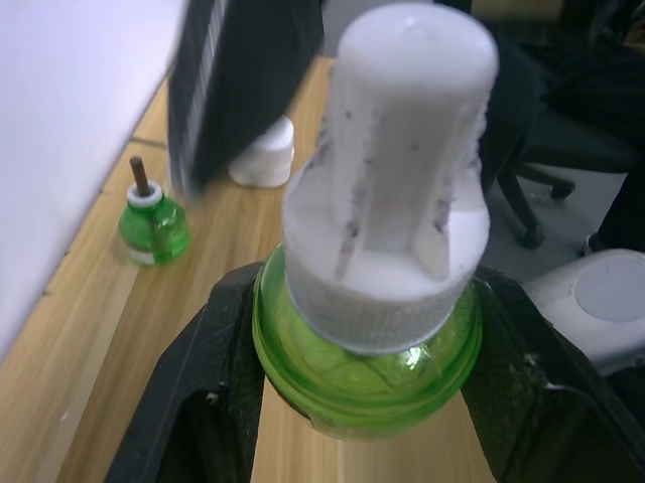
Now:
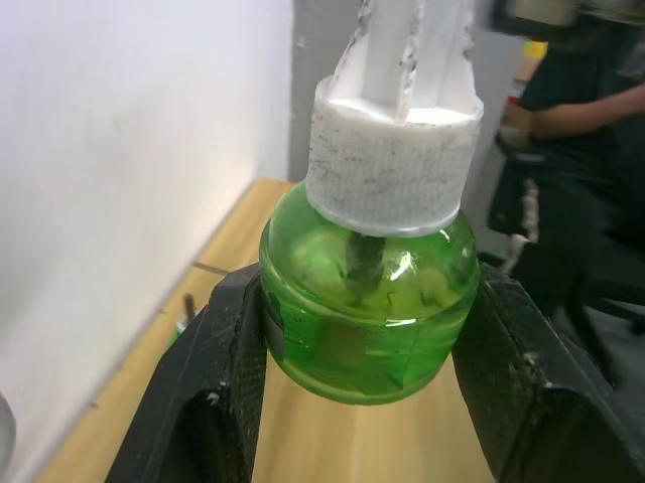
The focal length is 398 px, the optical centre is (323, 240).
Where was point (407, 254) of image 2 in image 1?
moved
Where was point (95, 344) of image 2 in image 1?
[31, 226]
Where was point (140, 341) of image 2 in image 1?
[84, 224]
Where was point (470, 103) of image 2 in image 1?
moved
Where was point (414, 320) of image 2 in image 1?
moved
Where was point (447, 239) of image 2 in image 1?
moved
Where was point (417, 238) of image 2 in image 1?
moved
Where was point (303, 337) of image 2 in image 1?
on the gripper
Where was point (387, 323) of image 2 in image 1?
moved
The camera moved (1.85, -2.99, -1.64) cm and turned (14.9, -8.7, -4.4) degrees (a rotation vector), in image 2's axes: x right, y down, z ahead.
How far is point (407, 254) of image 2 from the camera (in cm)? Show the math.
Same point in image 1: it moved, so can't triangulate
Estimated depth ≈ 6.2 cm
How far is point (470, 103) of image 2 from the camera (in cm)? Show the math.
Same point in image 1: it moved, so can't triangulate
Estimated depth ≈ 5.4 cm
